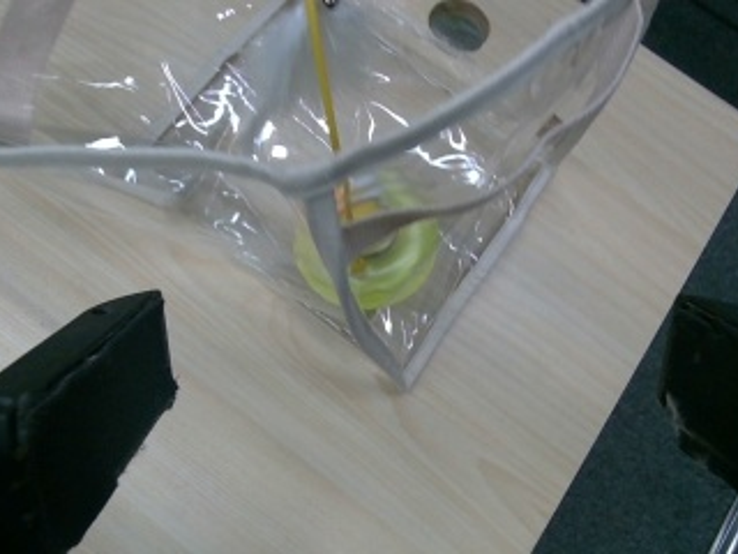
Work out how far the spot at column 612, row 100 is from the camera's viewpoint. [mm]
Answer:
Approx. 390 millimetres
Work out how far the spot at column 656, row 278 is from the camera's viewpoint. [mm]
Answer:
Approx. 361 millimetres
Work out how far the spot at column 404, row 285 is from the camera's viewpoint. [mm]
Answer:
Approx. 323 millimetres
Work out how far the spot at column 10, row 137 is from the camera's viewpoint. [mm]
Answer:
Approx. 260 millimetres
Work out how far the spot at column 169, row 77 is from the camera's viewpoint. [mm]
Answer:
Approx. 361 millimetres
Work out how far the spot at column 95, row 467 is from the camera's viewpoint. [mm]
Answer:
Approx. 69 millimetres
